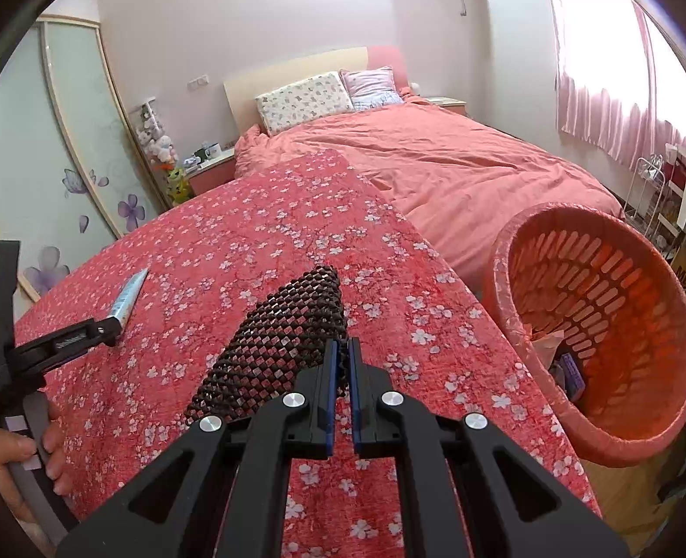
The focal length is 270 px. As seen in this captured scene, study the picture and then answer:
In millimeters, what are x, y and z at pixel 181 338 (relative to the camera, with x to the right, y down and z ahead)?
(-127, 46, 180)

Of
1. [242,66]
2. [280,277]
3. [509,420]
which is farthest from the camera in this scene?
[242,66]

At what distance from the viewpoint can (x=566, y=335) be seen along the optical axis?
30.4 cm

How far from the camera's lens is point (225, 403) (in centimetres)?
10.9

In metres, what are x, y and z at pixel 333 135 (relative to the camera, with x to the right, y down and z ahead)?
(-0.051, -0.779, 1.318)

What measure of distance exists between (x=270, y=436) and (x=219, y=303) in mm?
164

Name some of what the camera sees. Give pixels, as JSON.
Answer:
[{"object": "basket", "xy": [605, 446]}]

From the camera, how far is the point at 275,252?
0.760 feet

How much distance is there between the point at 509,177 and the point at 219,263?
88.9 centimetres

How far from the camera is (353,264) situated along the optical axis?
0.201 m

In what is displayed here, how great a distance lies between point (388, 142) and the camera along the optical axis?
3.754ft

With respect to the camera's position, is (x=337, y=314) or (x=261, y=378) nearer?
(x=261, y=378)

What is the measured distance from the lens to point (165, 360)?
16.7 cm

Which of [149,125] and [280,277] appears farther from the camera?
[149,125]

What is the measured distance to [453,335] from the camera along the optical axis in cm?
14.4

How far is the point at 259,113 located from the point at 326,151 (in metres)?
1.640

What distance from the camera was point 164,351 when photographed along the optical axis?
0.173 m

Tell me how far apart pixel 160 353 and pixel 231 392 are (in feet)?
0.363
